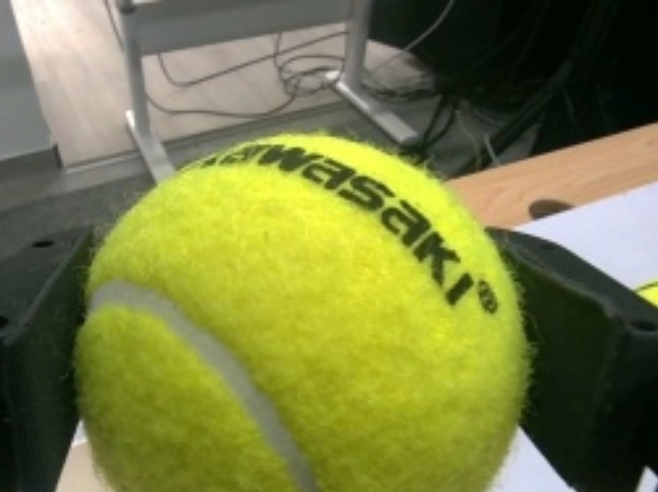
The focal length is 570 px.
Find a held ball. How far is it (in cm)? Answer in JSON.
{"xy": [303, 356], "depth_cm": 5.5}
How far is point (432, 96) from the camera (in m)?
2.026
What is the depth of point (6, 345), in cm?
7.1
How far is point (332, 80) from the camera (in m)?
2.075
